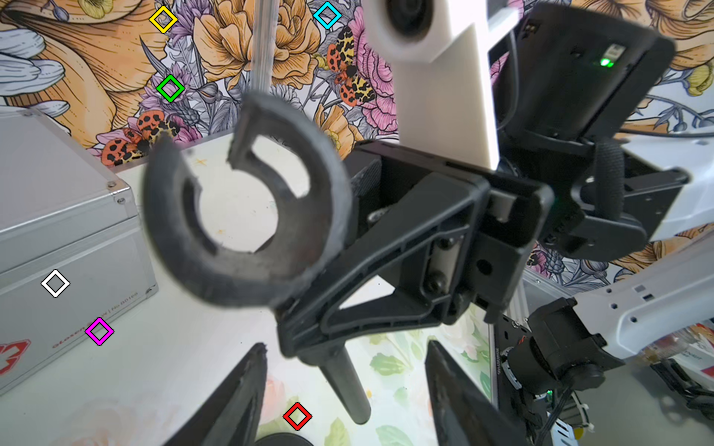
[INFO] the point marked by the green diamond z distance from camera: 51 centimeters
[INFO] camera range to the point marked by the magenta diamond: 28 centimeters
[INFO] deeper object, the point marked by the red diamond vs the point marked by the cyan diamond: the point marked by the cyan diamond
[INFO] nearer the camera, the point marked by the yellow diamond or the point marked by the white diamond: the point marked by the white diamond
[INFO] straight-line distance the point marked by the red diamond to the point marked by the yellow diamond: 62 centimeters
